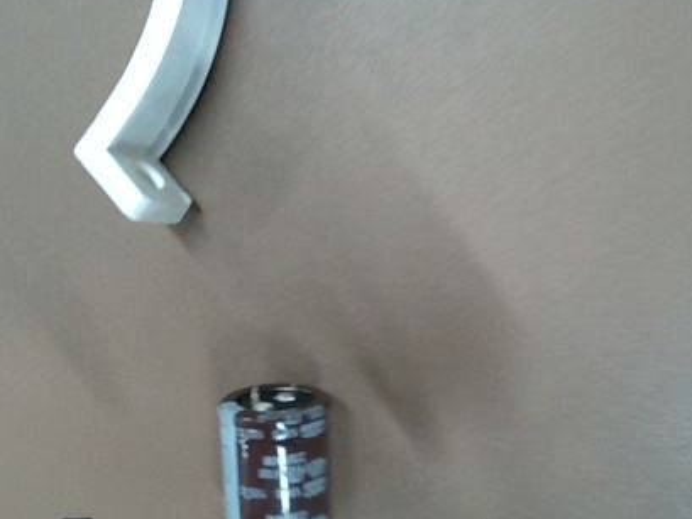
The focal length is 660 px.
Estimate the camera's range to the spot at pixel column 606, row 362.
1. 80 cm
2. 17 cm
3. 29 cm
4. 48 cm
2. 17 cm

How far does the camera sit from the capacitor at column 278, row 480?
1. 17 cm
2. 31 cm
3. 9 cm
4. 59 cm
1. 17 cm

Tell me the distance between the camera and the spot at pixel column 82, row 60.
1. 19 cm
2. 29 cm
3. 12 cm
1. 19 cm

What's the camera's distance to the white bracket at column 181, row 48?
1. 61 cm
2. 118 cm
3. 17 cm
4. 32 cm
3. 17 cm

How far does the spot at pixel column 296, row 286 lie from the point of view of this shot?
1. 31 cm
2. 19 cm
2. 19 cm

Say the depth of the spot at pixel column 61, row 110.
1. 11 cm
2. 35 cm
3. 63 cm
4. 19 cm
4. 19 cm

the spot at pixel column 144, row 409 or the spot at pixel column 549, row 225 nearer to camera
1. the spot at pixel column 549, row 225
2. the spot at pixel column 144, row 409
1. the spot at pixel column 549, row 225

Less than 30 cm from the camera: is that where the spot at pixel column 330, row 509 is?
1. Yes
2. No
1. Yes

